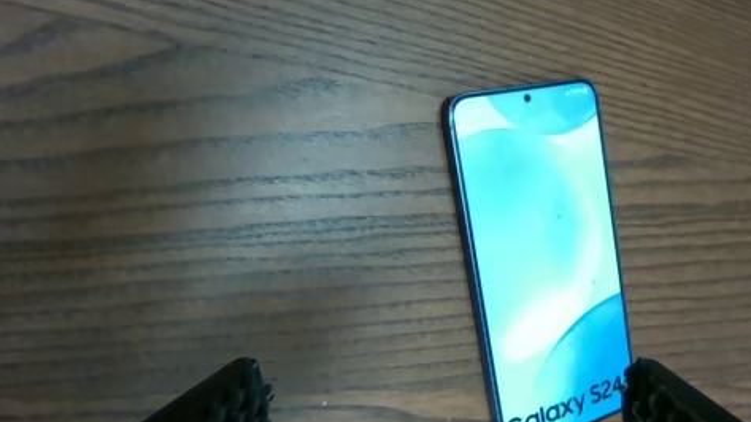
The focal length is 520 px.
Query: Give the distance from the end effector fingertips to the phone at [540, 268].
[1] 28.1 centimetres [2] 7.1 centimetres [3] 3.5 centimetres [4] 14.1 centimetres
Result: 4
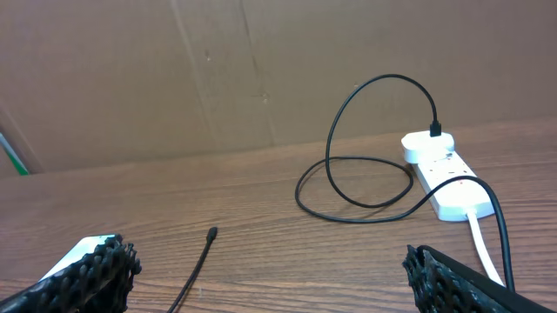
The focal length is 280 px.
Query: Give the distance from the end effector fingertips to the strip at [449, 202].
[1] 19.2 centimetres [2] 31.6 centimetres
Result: 2
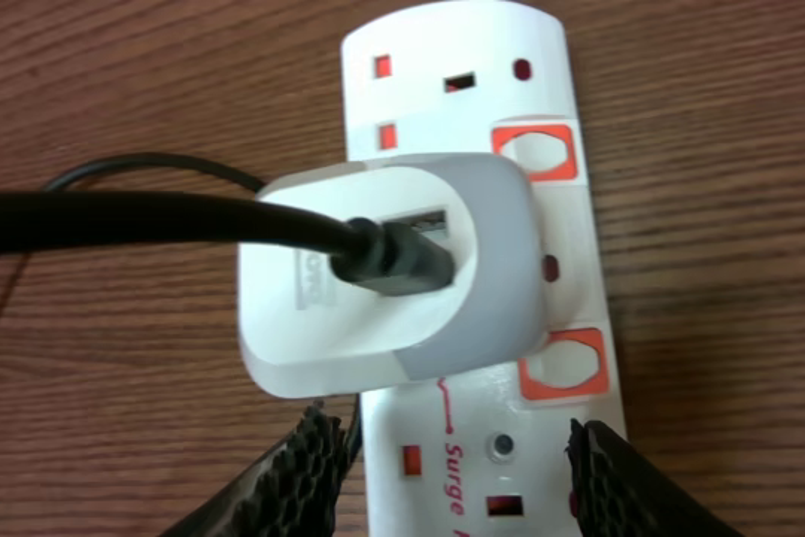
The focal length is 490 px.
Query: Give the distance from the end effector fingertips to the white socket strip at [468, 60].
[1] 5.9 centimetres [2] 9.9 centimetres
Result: 2
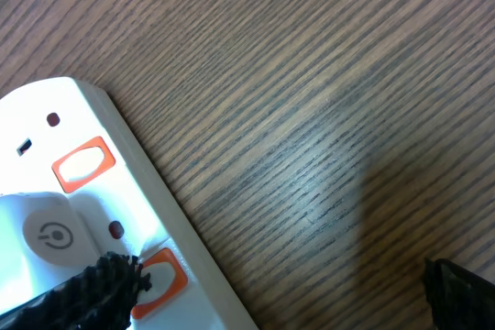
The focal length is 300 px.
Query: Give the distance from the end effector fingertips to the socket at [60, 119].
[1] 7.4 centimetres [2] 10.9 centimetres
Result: 2
